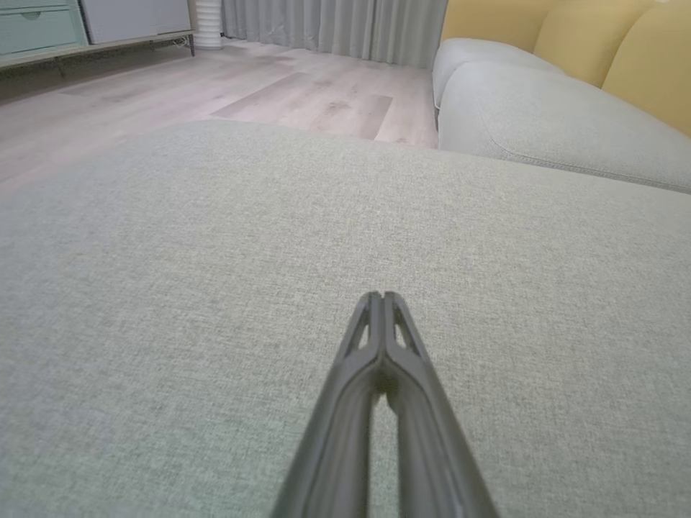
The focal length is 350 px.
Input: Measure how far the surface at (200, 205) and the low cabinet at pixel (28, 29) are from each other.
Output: Straight line: 196.4 centimetres.
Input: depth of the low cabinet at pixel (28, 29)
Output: It's roughly 151.9 centimetres from the lens.
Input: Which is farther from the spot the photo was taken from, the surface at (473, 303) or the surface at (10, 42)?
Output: Looks like the surface at (10, 42).
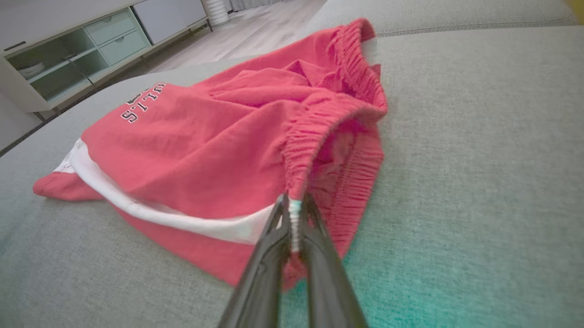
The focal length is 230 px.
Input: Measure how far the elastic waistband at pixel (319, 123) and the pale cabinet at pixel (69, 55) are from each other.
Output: Straight line: 226.3 centimetres.
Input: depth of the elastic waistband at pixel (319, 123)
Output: It's roughly 10.0 centimetres from the lens.
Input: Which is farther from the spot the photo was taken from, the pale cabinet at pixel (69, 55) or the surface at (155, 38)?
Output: Looks like the surface at (155, 38).
